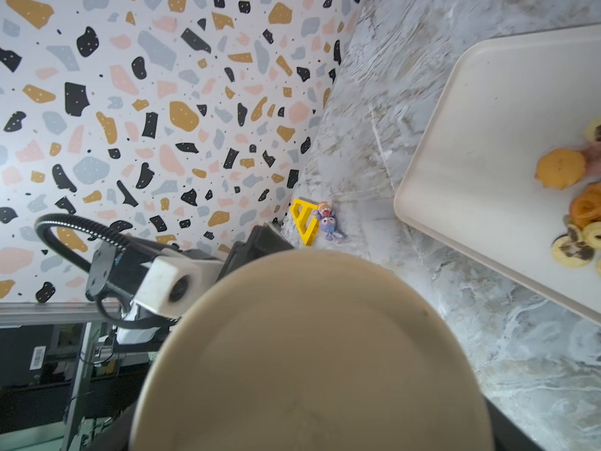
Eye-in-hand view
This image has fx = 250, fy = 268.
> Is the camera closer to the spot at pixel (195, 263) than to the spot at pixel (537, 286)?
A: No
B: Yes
B
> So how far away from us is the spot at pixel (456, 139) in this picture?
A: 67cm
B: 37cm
B
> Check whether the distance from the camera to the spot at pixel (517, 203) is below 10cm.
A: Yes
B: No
B
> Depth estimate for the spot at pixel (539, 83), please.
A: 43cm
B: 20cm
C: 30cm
C
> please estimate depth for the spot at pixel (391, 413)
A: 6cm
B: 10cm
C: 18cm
A
